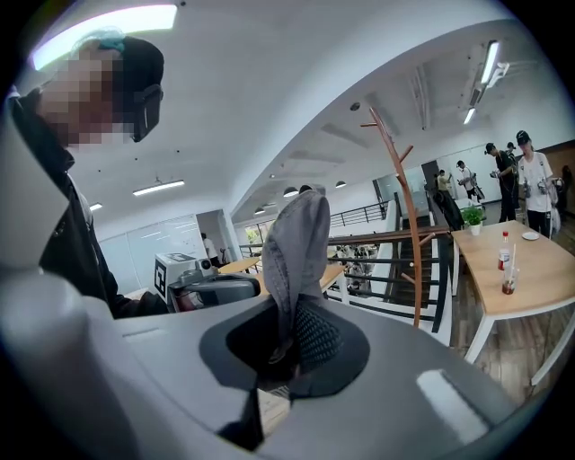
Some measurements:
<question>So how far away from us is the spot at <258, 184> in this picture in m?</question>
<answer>2.4 metres.</answer>
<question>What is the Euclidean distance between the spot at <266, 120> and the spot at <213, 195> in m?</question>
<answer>3.0 metres.</answer>
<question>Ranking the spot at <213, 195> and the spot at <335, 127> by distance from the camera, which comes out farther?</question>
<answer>The spot at <213, 195>.</answer>
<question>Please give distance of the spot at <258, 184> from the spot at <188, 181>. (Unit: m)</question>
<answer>2.7 metres.</answer>
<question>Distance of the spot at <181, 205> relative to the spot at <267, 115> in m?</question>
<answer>3.5 metres.</answer>
